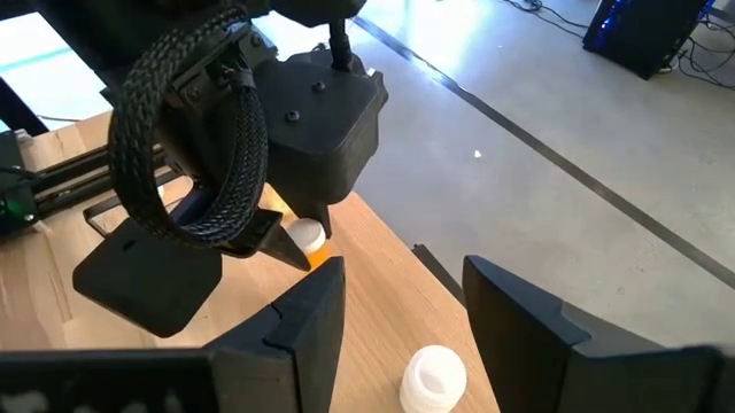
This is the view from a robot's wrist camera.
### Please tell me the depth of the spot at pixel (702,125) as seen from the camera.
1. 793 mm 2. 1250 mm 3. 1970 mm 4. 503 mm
3

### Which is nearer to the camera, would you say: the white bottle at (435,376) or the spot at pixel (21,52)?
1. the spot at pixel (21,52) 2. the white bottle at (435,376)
2

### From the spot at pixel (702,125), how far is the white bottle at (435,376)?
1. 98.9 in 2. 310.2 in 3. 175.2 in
1

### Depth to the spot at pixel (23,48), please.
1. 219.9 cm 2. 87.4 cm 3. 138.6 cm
1

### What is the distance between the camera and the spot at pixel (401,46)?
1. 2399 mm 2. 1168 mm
1

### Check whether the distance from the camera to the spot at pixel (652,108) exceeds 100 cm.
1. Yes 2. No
1

